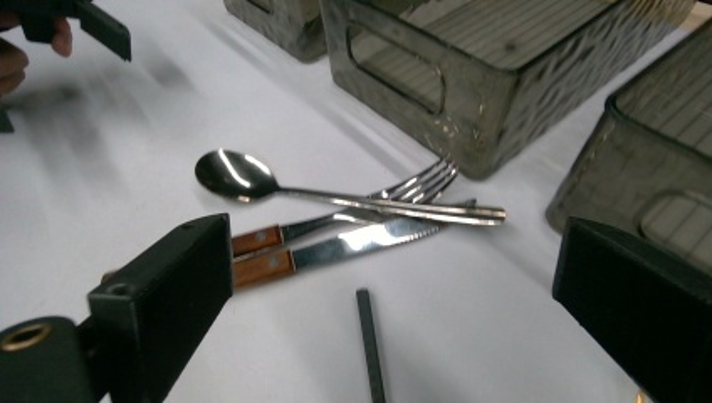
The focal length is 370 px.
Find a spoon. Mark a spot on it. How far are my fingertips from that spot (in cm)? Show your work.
Where the fingertips would meet: pixel (384, 229), depth ≈ 11.2 cm
Spoon: pixel (235, 177), depth ≈ 22.6 cm
Forward = object depth - fingertip depth = 22.6 - 11.2 = 11.4 cm
Right of the fingertips ≈ -8.3 cm
Down from the fingertips ≈ -2.4 cm
Straight-line distance = sqrt(forward^2 + right^2 + down^2) = sqrt(11.4^2 + (-8.3)^2 + (-2.4)^2) = 14.3 cm
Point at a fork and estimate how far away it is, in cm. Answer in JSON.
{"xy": [422, 188], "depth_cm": 21.2}
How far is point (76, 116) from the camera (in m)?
0.297
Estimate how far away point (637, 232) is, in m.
0.153
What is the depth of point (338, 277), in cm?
19.0
